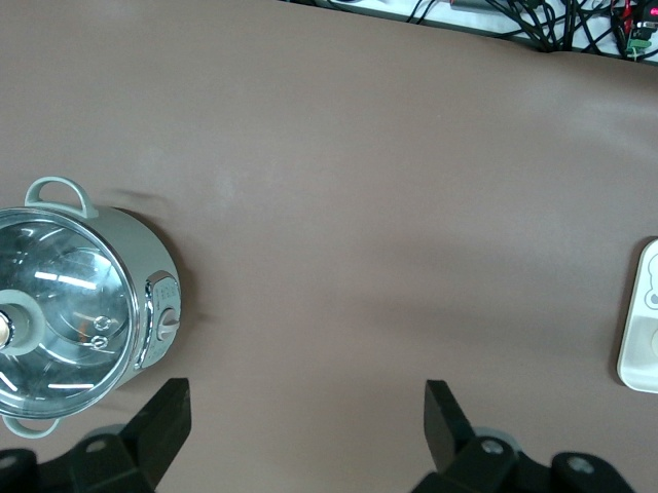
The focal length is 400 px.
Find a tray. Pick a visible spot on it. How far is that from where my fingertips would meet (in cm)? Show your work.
Where the fingertips would meet: at (307, 401), depth ~ 16.4 cm
Tray: at (643, 340), depth ~ 56.2 cm
Ahead = object depth - fingertip depth = 56.2 - 16.4 = 39.8 cm
Right of the fingertips ~ 45.3 cm
Down from the fingertips ~ 6.5 cm
Distance = sqrt(ahead**2 + right**2 + down**2) = sqrt(39.8**2 + 45.3**2 + 6.5**2) = 60.6 cm
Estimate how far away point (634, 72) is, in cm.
53.3
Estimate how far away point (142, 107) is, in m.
0.549
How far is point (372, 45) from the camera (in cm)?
53.7
